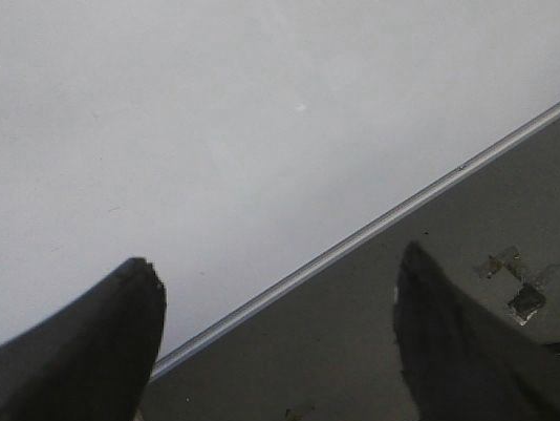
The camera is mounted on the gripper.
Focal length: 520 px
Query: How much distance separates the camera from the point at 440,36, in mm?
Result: 380
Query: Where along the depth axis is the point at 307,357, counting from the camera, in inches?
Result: 39.5
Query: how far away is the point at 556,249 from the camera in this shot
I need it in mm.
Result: 1049
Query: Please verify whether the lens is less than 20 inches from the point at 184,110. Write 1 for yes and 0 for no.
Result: 1
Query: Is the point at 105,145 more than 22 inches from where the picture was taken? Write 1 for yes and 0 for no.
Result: 0
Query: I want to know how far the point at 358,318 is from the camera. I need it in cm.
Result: 101.2
